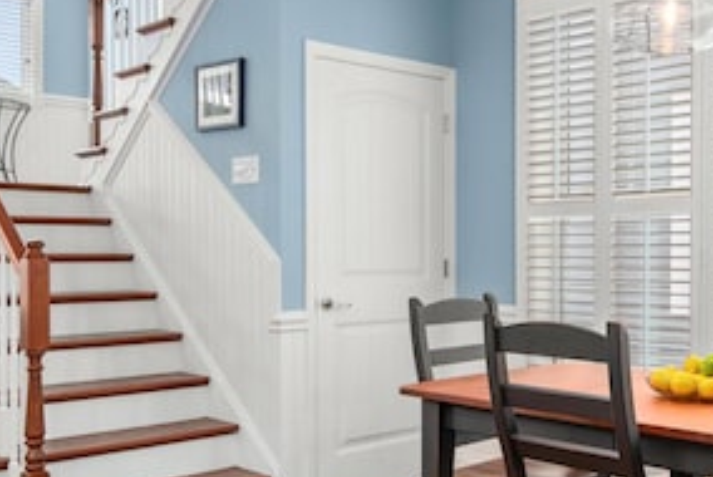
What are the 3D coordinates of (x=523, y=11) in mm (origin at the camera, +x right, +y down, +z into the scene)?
(828, -1119, 4746)

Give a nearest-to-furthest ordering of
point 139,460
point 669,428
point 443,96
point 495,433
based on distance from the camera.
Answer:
1. point 669,428
2. point 495,433
3. point 139,460
4. point 443,96

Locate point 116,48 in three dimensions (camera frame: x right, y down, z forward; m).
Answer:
(-1.41, -1.13, 6.10)

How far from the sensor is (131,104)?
554cm

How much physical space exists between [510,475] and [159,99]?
11.3 ft

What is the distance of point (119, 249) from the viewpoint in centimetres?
553

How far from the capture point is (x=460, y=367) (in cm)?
502

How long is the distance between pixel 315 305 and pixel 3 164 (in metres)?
3.02

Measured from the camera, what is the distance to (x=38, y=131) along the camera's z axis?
7.15 metres

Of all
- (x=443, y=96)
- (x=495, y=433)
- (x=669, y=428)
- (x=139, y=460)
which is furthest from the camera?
(x=443, y=96)

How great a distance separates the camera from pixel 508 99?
4.85m

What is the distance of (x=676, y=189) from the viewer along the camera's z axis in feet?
13.2

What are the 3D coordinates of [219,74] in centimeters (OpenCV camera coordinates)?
(-64, -79, 486)

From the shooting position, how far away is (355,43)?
4774 mm

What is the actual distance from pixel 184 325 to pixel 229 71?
1.28m

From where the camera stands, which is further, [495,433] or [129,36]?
[129,36]

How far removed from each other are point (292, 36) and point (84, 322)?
1753mm

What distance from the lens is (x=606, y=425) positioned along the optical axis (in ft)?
7.61

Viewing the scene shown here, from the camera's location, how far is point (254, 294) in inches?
181

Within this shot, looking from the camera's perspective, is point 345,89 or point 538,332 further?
point 345,89

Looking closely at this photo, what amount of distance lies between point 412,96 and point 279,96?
0.80 meters

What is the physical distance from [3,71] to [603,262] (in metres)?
4.80
